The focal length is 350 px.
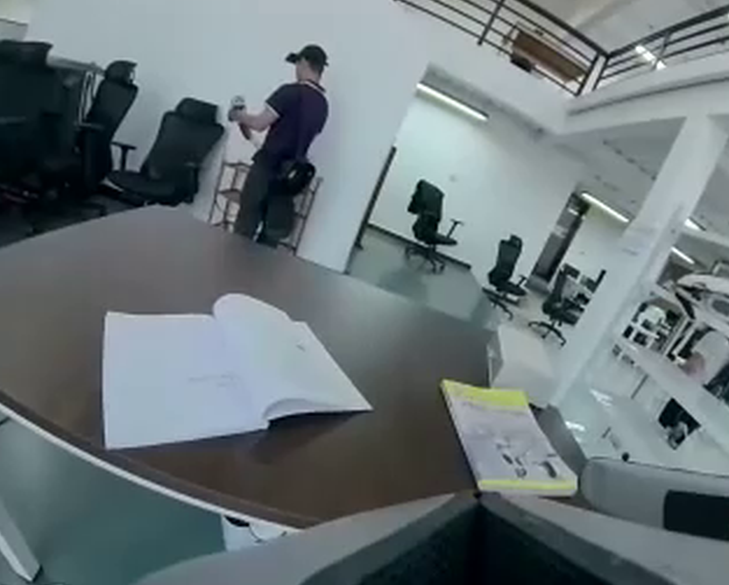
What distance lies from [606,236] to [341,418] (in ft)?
21.635

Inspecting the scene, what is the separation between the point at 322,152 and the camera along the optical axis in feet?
9.470

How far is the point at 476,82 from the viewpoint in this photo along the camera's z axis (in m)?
3.938

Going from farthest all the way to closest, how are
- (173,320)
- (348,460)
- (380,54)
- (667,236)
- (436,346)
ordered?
(380,54) > (667,236) > (436,346) > (173,320) > (348,460)

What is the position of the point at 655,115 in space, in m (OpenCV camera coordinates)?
(2.247, -1.550, 2.080)

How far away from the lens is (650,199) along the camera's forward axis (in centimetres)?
190.6

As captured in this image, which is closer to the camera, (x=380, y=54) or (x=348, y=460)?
(x=348, y=460)

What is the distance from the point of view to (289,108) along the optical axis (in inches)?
81.25

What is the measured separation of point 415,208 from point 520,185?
5.897ft

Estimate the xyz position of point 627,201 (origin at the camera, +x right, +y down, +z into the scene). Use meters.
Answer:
(4.508, -1.746, 4.987)

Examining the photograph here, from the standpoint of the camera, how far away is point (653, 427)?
66.16 inches

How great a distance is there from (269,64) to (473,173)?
362.3cm

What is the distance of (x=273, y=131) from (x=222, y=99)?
1.066 metres

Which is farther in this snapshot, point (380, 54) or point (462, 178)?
point (462, 178)

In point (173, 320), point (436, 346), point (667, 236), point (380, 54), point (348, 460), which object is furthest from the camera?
point (380, 54)

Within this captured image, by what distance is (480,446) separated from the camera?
0.515 meters

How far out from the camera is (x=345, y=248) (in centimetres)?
313.9

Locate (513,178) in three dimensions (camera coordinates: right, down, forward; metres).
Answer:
(2.318, -1.910, 5.225)

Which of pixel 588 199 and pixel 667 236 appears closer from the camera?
pixel 667 236

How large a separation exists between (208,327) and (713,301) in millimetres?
2166

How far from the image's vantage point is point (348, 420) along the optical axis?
0.514 metres

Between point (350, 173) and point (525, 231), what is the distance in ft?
12.337

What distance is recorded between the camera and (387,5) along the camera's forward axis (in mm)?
2505
